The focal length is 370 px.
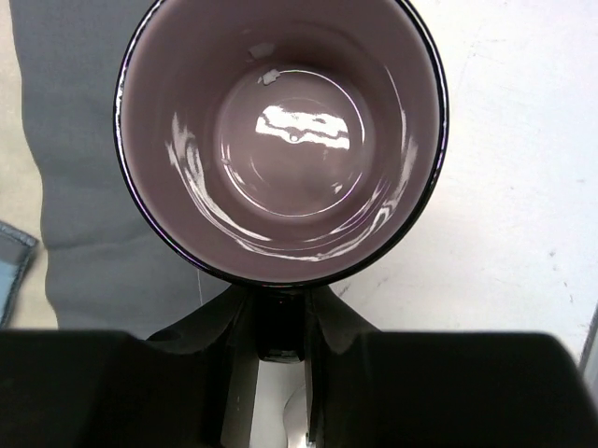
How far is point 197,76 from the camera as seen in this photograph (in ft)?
0.383

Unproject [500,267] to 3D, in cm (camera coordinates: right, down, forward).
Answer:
(12.2, 2.3, 22.1)

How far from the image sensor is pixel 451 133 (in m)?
0.207

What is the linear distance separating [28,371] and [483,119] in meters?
0.231

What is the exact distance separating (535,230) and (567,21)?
120mm

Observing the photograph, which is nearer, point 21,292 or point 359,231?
point 359,231

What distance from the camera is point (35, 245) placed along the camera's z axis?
185 millimetres

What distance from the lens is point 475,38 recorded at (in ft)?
0.658

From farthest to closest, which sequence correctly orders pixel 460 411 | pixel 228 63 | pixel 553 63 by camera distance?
pixel 553 63
pixel 228 63
pixel 460 411

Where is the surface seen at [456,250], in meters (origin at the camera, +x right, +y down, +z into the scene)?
(0.093, 0.012, 0.217)

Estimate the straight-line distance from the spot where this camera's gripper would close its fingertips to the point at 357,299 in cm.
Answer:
8.0

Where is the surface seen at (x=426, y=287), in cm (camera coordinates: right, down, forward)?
(7.6, 3.4, 21.8)

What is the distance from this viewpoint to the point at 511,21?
20.1cm

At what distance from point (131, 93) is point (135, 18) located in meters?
0.109

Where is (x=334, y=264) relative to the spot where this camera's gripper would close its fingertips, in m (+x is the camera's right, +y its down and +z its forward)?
(0.016, -0.006, -0.042)

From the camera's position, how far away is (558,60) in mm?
207

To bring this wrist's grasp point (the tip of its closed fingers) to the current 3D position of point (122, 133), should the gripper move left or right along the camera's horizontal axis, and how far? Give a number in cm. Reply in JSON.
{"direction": "left", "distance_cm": 4.2}

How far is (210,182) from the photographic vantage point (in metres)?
0.131

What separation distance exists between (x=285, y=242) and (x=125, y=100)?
2.56 inches

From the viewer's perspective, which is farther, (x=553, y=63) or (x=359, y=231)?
(x=553, y=63)

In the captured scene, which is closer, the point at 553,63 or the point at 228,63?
the point at 228,63

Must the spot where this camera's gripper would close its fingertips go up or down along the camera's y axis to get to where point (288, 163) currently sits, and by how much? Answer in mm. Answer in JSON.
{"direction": "up", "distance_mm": 42}

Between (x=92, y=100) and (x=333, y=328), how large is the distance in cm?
17.2

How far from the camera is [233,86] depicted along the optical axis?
0.432 feet

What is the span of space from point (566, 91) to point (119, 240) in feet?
0.870

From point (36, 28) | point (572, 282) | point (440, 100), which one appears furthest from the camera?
point (572, 282)

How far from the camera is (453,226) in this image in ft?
0.703
